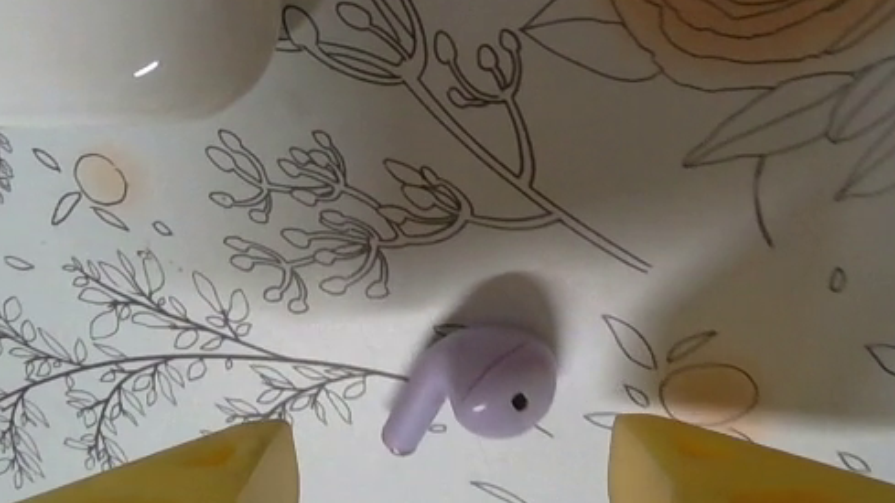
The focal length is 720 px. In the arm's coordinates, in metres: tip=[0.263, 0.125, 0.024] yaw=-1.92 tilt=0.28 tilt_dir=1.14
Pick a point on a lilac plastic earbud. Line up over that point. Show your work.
Lilac plastic earbud: at (495, 370)
Where the gripper would land: (468, 408)
Gap right in the image ≈ 0.003 m
Gap up in the image ≈ 0.005 m
Image right, in the arm's axes = (cos(yaw), sin(yaw)) = (cos(-1.92), sin(-1.92)) = (-0.342, -0.940)
Image up, in the arm's axes = (-sin(yaw), cos(yaw)) = (0.940, -0.342)
Move = gap right × image right + gap up × image up = 0.003 × (-0.342, -0.940) + 0.005 × (0.940, -0.342) = (0.004, -0.005) m
Target = tip + move = (0.263, 0.125) + (0.004, -0.005) = (0.267, 0.120) m
Length of the move = √(0.004² + (-0.005)²) = 0.006 m
Lined up to begin with (within 0.02 m)? 0.006 < 0.02, so yes
